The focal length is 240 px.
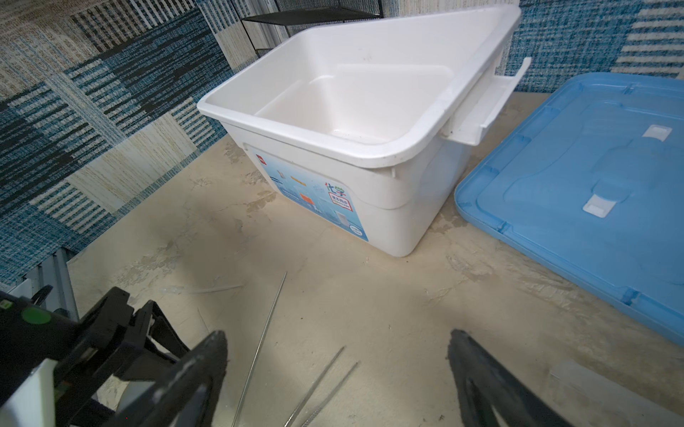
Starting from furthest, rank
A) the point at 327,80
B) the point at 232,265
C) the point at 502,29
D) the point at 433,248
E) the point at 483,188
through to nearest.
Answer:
the point at 327,80
the point at 232,265
the point at 483,188
the point at 433,248
the point at 502,29

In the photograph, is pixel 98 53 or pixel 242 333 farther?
pixel 98 53

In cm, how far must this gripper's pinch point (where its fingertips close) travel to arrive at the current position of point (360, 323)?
18.0

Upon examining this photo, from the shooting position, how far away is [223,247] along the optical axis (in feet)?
1.29

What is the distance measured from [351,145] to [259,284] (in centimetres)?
24.2

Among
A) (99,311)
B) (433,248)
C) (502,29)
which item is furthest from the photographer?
(433,248)

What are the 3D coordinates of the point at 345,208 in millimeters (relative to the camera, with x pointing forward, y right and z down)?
(269, 8, -2)

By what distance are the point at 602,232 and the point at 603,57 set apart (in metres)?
0.30

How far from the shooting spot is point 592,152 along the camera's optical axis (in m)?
0.30

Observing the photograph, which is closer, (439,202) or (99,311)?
(99,311)

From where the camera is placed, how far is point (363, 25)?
13.28 inches

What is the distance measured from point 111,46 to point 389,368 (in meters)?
0.76

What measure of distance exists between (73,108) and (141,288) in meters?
0.41

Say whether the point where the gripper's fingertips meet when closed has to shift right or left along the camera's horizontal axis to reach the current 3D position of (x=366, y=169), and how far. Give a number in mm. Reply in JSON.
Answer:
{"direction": "right", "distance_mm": 22}

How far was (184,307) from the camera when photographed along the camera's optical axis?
34.1 centimetres

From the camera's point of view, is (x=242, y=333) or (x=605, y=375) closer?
(x=605, y=375)

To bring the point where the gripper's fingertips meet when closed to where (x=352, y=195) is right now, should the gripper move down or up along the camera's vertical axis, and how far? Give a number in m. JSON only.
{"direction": "up", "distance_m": 0.064}

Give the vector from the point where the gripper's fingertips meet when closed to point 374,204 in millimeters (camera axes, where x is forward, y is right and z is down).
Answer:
(123, 34, -56)

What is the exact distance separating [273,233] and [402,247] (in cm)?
20.6

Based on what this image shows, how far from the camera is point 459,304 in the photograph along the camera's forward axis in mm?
244

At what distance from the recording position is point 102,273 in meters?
0.44

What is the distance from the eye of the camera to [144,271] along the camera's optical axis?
16.28 inches

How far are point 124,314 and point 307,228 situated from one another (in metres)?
0.22

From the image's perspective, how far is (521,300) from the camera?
231mm

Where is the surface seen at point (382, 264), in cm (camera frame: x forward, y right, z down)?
(29.5, 5.4, 6.2)

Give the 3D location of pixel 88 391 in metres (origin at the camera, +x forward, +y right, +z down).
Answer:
(0.155, -0.161, 0.109)

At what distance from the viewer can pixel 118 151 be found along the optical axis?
0.57 metres
